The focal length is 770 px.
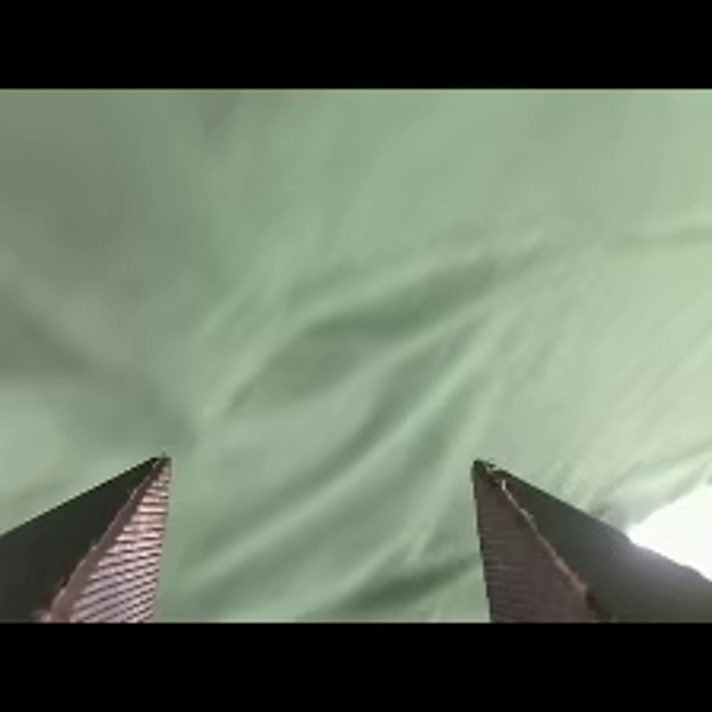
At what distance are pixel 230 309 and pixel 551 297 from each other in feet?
0.380

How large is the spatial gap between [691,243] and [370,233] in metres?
0.139

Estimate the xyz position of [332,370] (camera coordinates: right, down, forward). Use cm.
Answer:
(0.0, 0.1, 22.7)

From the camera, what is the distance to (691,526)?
448mm

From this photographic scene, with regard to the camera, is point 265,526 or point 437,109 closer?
point 437,109

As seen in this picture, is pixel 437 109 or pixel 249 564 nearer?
pixel 437 109

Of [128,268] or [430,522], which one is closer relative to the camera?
[128,268]

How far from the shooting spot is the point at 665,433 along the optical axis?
360mm

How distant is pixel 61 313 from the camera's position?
6.82 inches

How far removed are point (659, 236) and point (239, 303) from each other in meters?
0.154

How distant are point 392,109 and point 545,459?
0.187 m

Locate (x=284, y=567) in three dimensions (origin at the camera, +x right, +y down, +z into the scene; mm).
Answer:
(-17, 73, 279)

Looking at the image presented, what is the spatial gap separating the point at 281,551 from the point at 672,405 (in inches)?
7.57

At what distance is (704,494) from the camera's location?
16.83 inches

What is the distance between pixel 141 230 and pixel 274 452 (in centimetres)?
9.1

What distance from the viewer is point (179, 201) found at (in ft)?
0.558

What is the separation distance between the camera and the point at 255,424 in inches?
8.86

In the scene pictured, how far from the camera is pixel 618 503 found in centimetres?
38.2

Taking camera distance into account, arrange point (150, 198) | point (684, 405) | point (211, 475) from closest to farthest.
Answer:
point (150, 198) < point (211, 475) < point (684, 405)

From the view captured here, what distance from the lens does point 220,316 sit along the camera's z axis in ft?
0.640

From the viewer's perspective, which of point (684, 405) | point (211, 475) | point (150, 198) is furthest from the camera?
point (684, 405)

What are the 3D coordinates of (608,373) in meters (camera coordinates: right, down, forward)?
(0.109, 0.002, 0.301)

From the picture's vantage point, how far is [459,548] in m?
0.333
